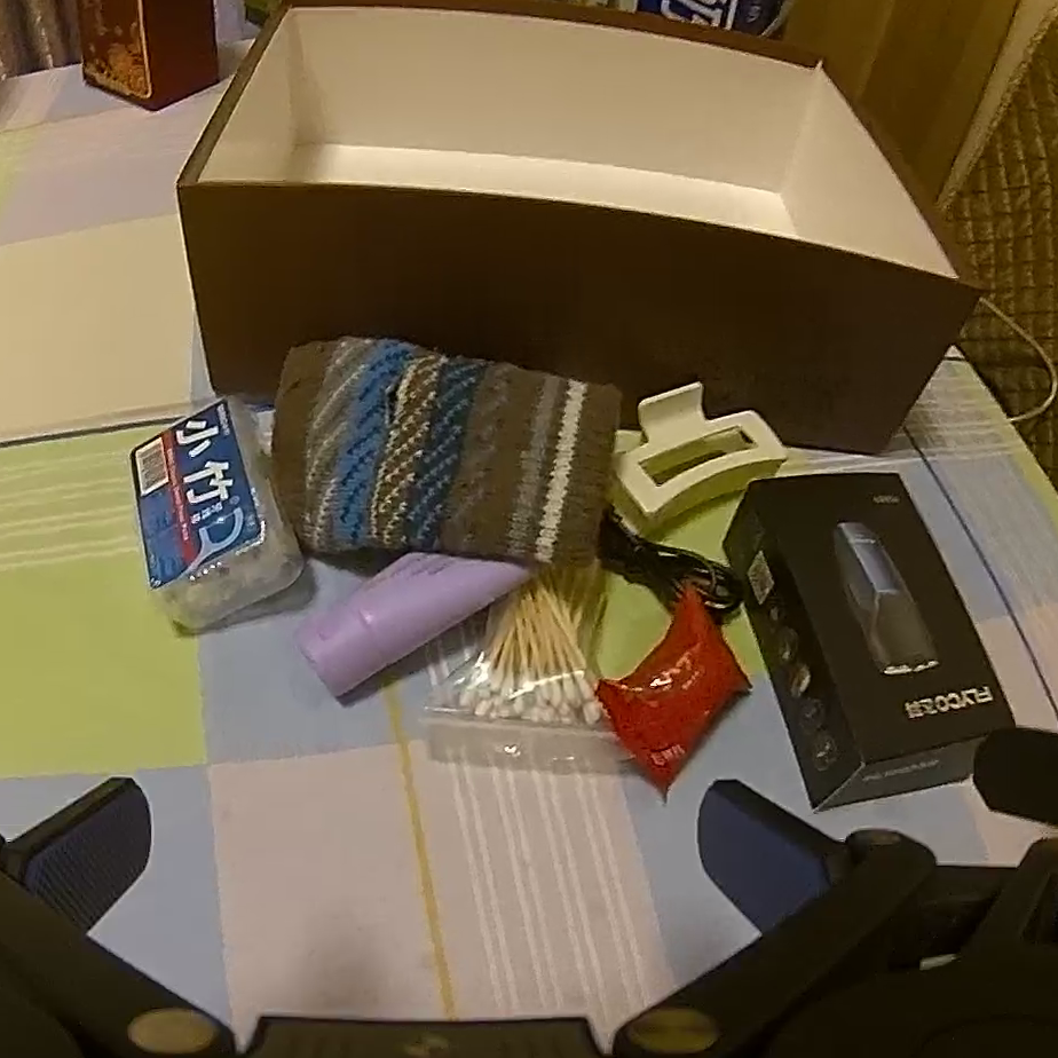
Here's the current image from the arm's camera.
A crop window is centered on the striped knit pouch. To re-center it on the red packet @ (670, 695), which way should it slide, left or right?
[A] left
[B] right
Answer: [B]
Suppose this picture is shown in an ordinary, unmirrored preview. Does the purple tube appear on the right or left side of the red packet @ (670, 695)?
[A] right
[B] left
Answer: [B]
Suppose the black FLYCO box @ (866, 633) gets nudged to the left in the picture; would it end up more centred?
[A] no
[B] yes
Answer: [B]
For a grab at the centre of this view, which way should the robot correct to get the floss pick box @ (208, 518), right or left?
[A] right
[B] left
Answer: [B]
